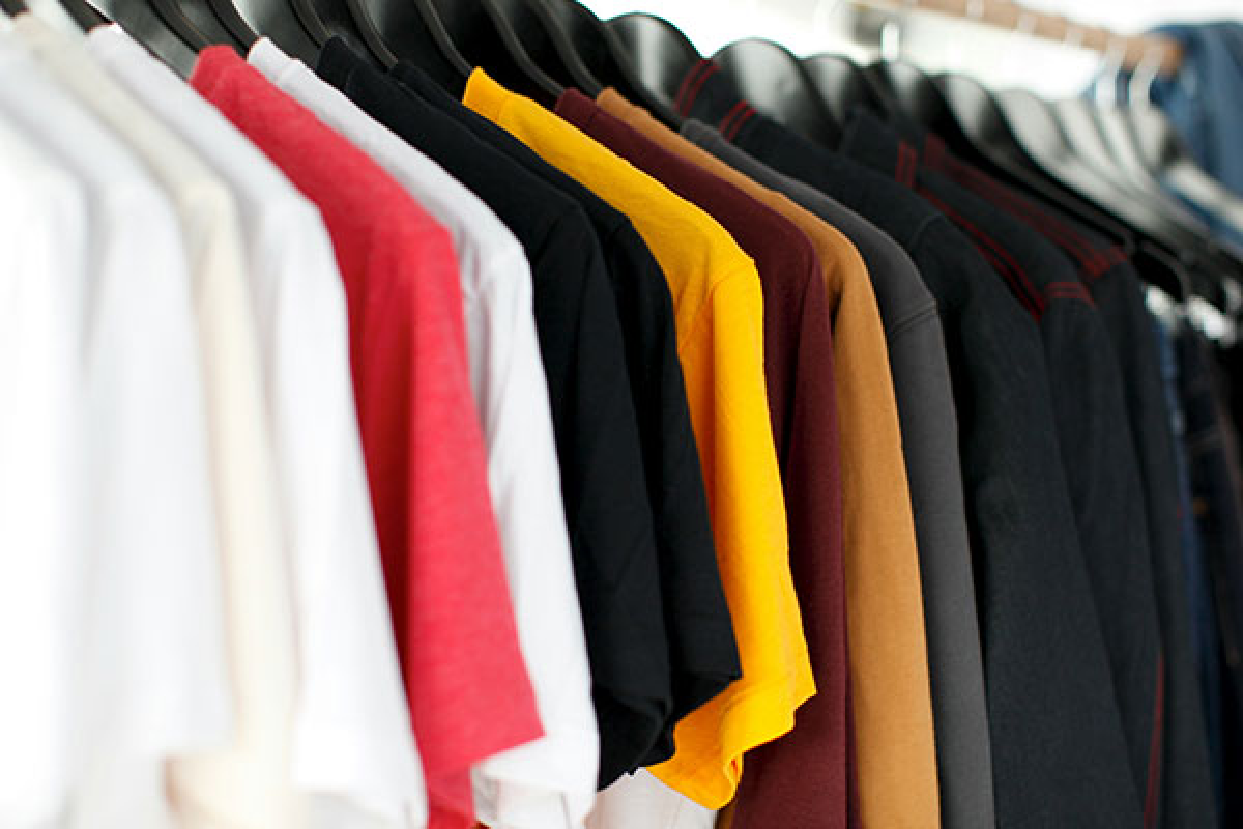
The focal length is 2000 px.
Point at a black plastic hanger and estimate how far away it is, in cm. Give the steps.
Pixel: (1009, 154)
Edge pixels: (935, 81), (1132, 251)
Span in pixels = sqrt((1132 - 935)^2 + (251 - 81)^2) = 260 px
Actual span ≈ 21.6 cm
Depth = focal length * actual span / span in pixels = 2000 * 21.6 / 260 = 166.2 cm
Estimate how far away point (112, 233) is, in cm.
92.2
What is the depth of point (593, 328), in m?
1.06
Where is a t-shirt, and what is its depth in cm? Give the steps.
Pixel: (311, 467)
Edge pixels: (119, 32), (386, 821)
Span in pixels = sqrt((386 - 119)^2 + (821 - 32)^2) = 833 px
Actual span ≈ 39.4 cm
Depth = focal length * actual span / span in pixels = 2000 * 39.4 / 833 = 94.6 cm
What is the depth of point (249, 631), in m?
0.93
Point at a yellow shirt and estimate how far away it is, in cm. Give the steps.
Pixel: (717, 438)
Edge pixels: (543, 108), (773, 736)
Span in pixels = sqrt((773 - 543)^2 + (736 - 108)^2) = 669 px
Actual span ≈ 37.5 cm
Depth = focal length * actual span / span in pixels = 2000 * 37.5 / 669 = 112.1 cm
